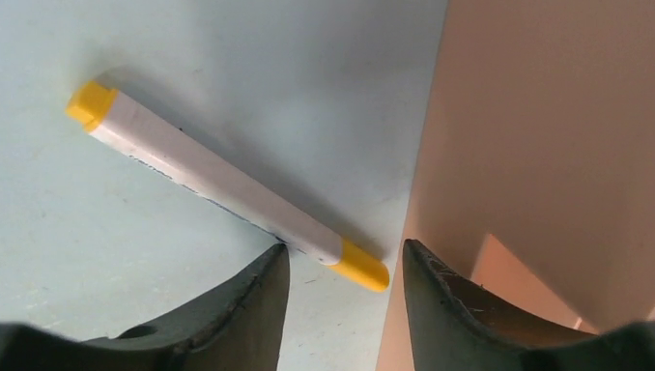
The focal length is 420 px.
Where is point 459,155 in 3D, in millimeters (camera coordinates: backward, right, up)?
(-127, 41, 9)

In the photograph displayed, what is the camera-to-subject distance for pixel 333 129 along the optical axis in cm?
13.3

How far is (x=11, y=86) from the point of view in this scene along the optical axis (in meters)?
0.099

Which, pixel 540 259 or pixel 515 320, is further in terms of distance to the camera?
pixel 540 259

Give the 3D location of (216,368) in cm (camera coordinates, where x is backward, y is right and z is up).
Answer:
(-6.9, -1.8, -3.1)

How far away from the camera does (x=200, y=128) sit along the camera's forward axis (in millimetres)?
119

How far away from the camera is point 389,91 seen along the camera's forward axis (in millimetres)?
132

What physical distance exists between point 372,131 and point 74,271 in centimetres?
10.2

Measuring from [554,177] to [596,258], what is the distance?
0.020 metres

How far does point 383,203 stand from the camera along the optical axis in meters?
0.155

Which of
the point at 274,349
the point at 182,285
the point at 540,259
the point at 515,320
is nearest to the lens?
the point at 515,320

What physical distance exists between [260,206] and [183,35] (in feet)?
0.176

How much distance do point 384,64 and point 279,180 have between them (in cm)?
4.9

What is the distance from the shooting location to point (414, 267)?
0.379 feet

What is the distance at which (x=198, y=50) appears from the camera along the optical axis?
10.8cm

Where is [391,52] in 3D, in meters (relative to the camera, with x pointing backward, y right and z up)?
(-0.126, 0.020, 0.040)

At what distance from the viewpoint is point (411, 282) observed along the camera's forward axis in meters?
0.121

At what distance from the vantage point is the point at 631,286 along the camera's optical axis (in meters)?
0.079

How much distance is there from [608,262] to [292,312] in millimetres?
117

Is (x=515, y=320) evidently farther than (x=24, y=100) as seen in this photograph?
No

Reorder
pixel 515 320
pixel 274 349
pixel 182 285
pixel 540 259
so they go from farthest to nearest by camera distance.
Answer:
pixel 182 285
pixel 274 349
pixel 540 259
pixel 515 320

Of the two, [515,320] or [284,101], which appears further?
[284,101]
